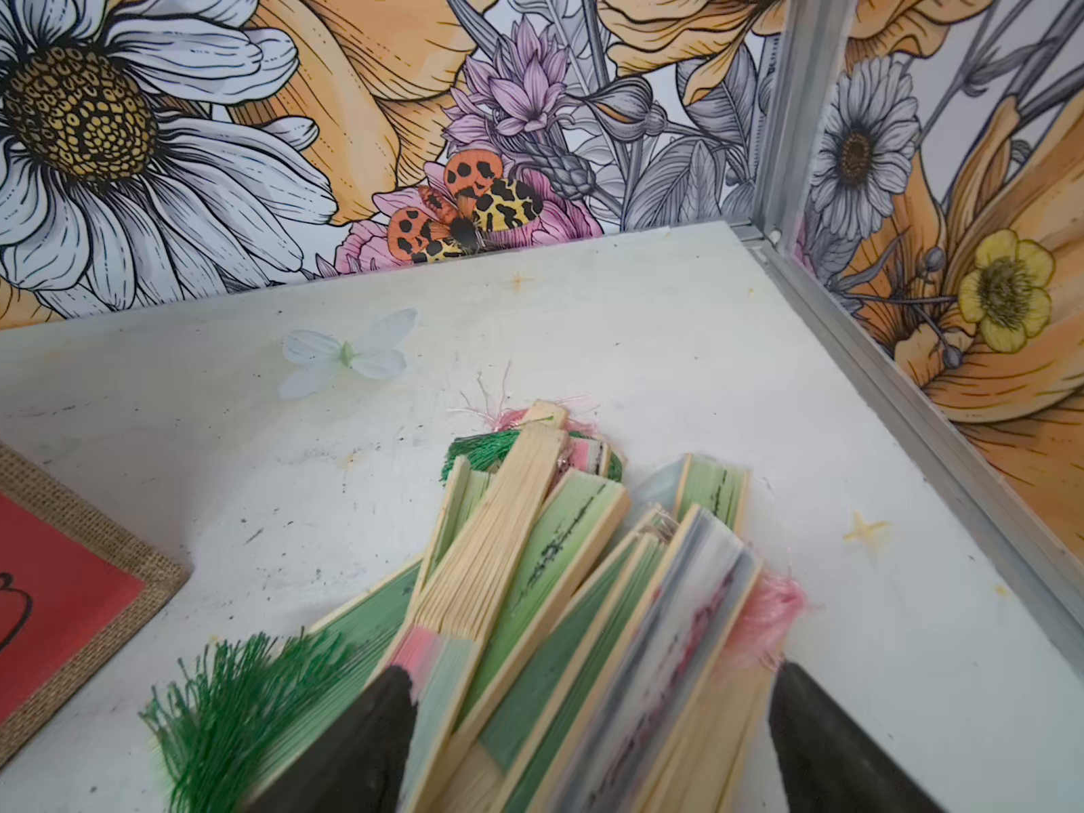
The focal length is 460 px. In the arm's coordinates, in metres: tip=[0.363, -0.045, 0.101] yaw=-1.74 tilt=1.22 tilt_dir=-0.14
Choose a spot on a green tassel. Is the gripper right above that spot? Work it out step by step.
Green tassel: pixel (216, 721)
Going straight down, the gripper lands at: (609, 741)
Error right in the image: about -0.130 m
Error up in the image: about 0.006 m
Image right, in the arm's axes = (cos(yaw), sin(yaw)) = (cos(-1.74), sin(-1.74)) = (-0.168, -0.986)
Image up, in the arm's axes = (-sin(yaw), cos(yaw)) = (0.986, -0.168)
Move = error right * image right + error up * image up = -0.130 * (-0.168, -0.986) + 0.006 * (0.986, -0.168) = (0.028, 0.127) m
New position = tip + move = (0.363, -0.045) + (0.028, 0.127) = (0.391, 0.082) m
Length of the move = sqrt(0.028^2 + 0.127^2) = 0.130 m
Lined up (within 0.02 m)? 0.130 >= 0.02, so no
